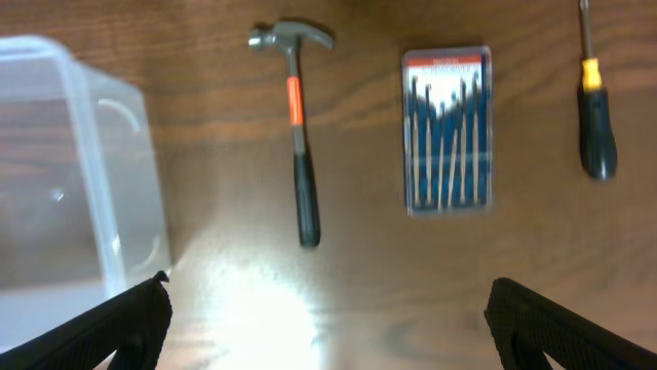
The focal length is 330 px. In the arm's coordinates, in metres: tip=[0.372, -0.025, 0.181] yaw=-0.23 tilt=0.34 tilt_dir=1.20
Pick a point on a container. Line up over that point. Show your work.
Container: at (85, 245)
Spot straight below the gripper: (315, 203)
Offset right in the image ≈ -0.199 m
Offset up in the image ≈ -0.037 m
Image right, in the arm's axes = (cos(yaw), sin(yaw)) = (cos(-0.23), sin(-0.23)) = (0.974, -0.228)
Image up, in the arm's axes = (-sin(yaw), cos(yaw)) = (0.228, 0.974)
Move = offset right × image right + offset up × image up = -0.199 × (0.974, -0.228) + (-0.037) × (0.228, 0.974) = (-0.202, 0.009) m
Goal = tip + move = (0.372, -0.025) + (-0.202, 0.009) = (0.170, -0.016) m
Length of the move = √((-0.202)² + 0.009²) = 0.202 m
Lined up already (within 0.02 m)? 0.202 ≥ 0.02, so no
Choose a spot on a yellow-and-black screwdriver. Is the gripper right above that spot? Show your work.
Yellow-and-black screwdriver: at (596, 140)
Spot straight below the gripper: (315, 203)
Offset right in the image ≈ 0.232 m
Offset up in the image ≈ 0.055 m
Image right, in the arm's axes = (cos(yaw), sin(yaw)) = (cos(-0.23), sin(-0.23)) = (0.974, -0.228)
Image up, in the arm's axes = (-sin(yaw), cos(yaw)) = (0.228, 0.974)
Move = offset right × image right + offset up × image up = 0.232 × (0.974, -0.228) + 0.055 × (0.228, 0.974) = (0.239, 0.001) m
Goal = tip + move = (0.372, -0.025) + (0.239, 0.001) = (0.611, -0.024) m
Length of the move = √(0.239² + 0.001²) = 0.239 m
Lined up (within 0.02 m)? 0.239 ≥ 0.02, so no
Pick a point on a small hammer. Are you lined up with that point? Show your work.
Small hammer: at (283, 36)
Spot straight below the gripper: (315, 203)
Offset right in the image ≈ -0.026 m
Offset up in the image ≈ 0.136 m
Image right, in the arm's axes = (cos(yaw), sin(yaw)) = (cos(-0.23), sin(-0.23)) = (0.974, -0.228)
Image up, in the arm's axes = (-sin(yaw), cos(yaw)) = (0.228, 0.974)
Move = offset right × image right + offset up × image up = -0.026 × (0.974, -0.228) + 0.136 × (0.228, 0.974) = (0.006, 0.138) m
Goal = tip + move = (0.372, -0.025) + (0.006, 0.138) = (0.378, 0.113) m
Length of the move = √(0.006² + 0.138²) = 0.138 m
Lined up (within 0.02 m)? 0.138 ≥ 0.02, so no
